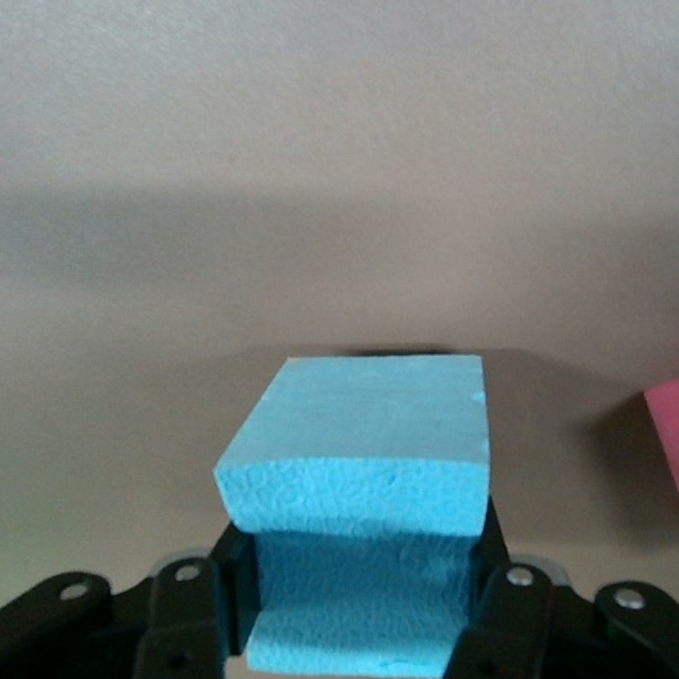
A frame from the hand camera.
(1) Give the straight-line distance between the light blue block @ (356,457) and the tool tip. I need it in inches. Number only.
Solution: 2.1
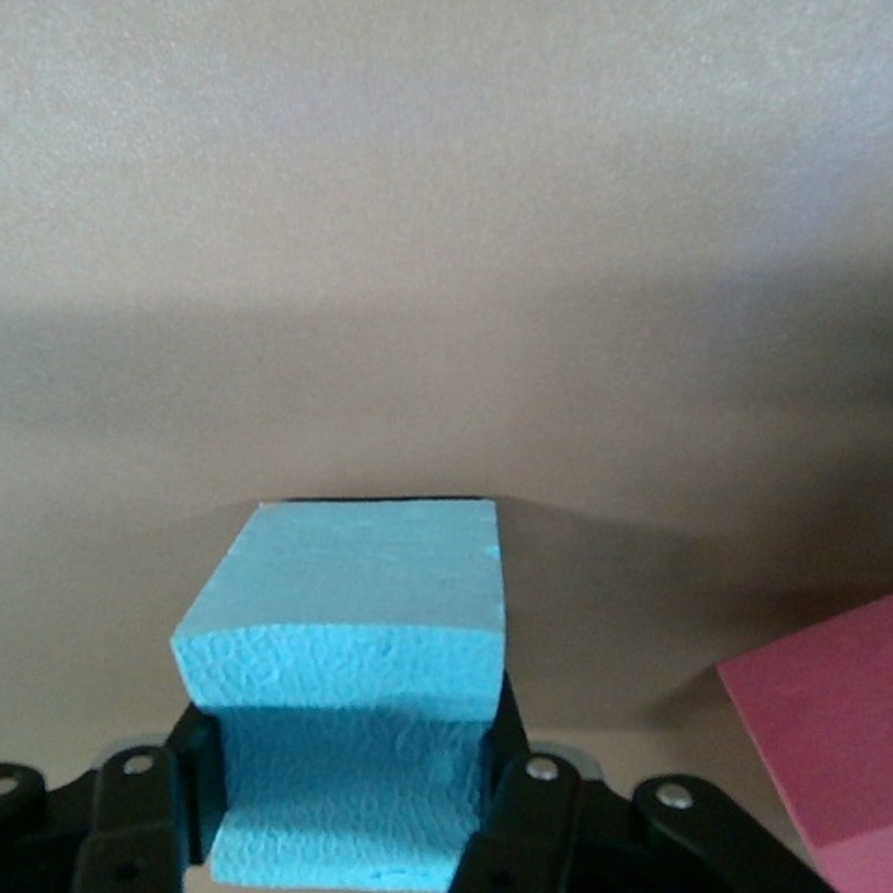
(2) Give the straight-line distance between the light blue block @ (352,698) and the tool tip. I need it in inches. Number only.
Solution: 1.7
